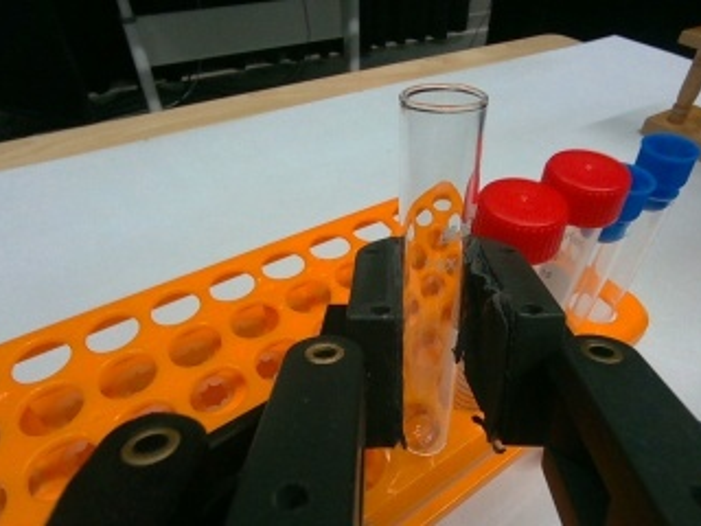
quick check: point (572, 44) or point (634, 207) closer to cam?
point (634, 207)

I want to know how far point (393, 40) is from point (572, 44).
approximately 76.0 in

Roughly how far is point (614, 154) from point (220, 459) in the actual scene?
approximately 15.7 in

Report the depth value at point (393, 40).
approximately 94.0 in

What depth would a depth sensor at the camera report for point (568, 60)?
approximately 21.2 in

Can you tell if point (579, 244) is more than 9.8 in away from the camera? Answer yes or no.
no

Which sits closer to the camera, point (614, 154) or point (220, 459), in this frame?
point (220, 459)

